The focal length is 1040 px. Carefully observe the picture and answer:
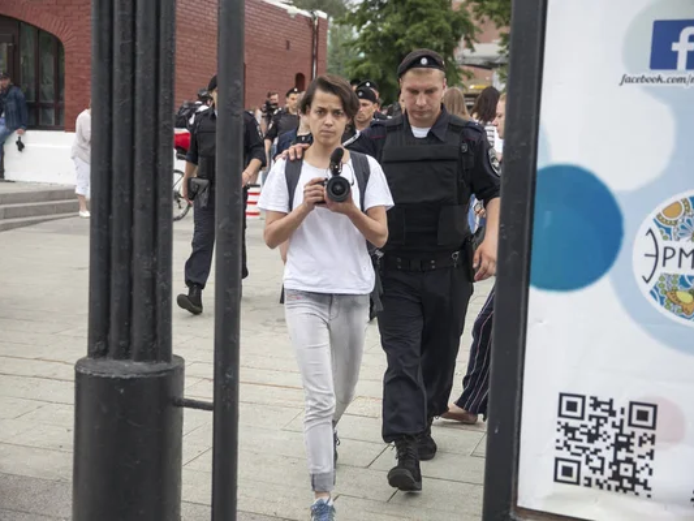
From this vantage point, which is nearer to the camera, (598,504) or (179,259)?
(598,504)

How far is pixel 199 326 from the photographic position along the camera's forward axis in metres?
8.08

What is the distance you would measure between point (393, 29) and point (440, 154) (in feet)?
122

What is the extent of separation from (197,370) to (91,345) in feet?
10.8

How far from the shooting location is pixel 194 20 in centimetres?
2110

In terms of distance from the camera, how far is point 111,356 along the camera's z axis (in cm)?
333

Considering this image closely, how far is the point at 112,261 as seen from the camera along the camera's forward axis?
328 cm

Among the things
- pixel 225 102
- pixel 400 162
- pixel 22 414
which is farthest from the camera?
pixel 22 414

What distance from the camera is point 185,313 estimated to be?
8652 millimetres

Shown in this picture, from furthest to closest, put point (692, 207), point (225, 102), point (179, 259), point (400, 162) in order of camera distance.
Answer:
1. point (179, 259)
2. point (400, 162)
3. point (225, 102)
4. point (692, 207)

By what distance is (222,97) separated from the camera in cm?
300

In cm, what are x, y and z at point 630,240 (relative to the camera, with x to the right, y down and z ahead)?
(70, -5, 257)

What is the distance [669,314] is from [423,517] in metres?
1.99

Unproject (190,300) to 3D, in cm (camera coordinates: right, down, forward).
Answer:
(-128, 32, 846)

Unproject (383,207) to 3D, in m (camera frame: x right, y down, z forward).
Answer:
(0.15, -0.22, 4.27)

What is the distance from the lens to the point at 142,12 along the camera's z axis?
3.17m

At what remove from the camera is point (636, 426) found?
8.55 feet

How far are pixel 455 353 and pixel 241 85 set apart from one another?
7.60ft

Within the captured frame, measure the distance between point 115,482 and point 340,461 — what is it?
5.90 ft

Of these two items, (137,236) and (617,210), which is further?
(137,236)

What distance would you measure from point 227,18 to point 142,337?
1.04 m

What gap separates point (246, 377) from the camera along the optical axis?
6.46m

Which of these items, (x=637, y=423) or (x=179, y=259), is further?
(x=179, y=259)
